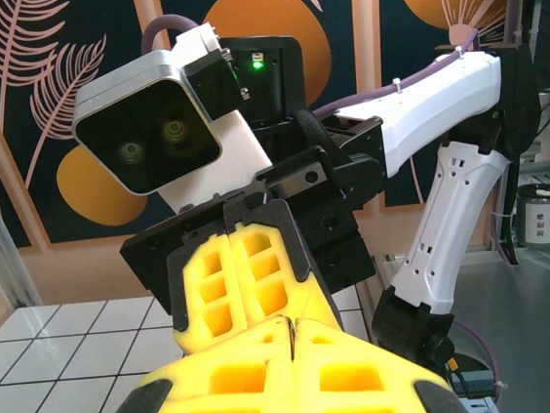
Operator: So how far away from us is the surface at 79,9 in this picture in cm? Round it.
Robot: 63 centimetres
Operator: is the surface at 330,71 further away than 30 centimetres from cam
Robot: yes
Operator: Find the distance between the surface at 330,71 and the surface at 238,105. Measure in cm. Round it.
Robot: 54 centimetres
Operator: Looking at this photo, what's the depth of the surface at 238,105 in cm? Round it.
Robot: 16 centimetres
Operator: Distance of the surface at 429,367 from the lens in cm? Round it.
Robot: 44 centimetres
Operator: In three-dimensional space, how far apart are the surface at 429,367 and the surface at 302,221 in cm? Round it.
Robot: 36 centimetres
